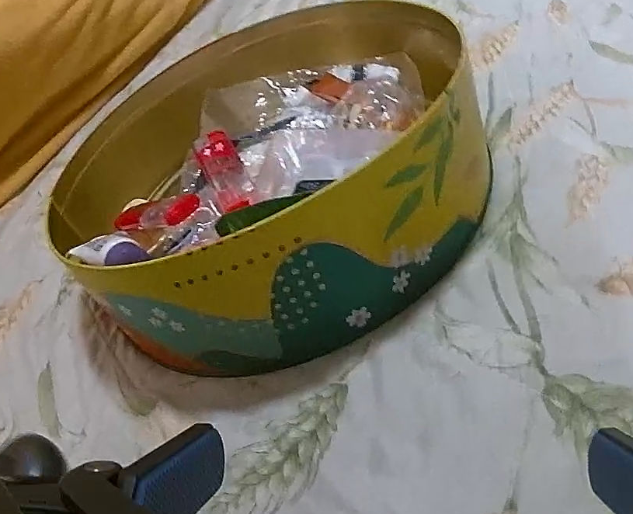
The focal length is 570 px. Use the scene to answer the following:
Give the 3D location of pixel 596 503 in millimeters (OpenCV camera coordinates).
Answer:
(89, 81, 161)

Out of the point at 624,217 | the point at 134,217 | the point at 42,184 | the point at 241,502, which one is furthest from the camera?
the point at 42,184

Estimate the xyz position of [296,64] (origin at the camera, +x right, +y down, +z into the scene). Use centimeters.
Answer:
(-1.8, -13.9, 40.6)

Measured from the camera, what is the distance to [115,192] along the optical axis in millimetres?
383

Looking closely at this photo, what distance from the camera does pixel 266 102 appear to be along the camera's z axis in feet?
1.259

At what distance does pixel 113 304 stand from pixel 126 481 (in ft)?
0.619

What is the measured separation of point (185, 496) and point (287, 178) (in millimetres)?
159

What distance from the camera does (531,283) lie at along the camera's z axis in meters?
0.245

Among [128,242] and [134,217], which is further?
[134,217]

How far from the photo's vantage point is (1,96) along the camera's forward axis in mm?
514

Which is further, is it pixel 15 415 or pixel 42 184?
pixel 42 184

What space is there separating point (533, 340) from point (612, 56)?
25.3cm

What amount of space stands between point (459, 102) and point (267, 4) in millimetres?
473

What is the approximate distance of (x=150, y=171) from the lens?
15.43 inches

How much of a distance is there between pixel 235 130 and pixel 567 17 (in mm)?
283

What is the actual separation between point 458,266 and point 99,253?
185 mm

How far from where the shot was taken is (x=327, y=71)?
39.2cm

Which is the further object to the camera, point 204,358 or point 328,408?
point 204,358

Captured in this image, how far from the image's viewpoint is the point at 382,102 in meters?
0.316

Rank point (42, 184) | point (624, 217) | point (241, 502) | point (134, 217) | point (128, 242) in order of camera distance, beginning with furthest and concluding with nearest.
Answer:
point (42, 184) → point (134, 217) → point (128, 242) → point (624, 217) → point (241, 502)

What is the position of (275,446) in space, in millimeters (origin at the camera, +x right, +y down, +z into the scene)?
(-19, 79, 235)

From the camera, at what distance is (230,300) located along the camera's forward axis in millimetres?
244

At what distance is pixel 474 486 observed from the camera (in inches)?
7.38
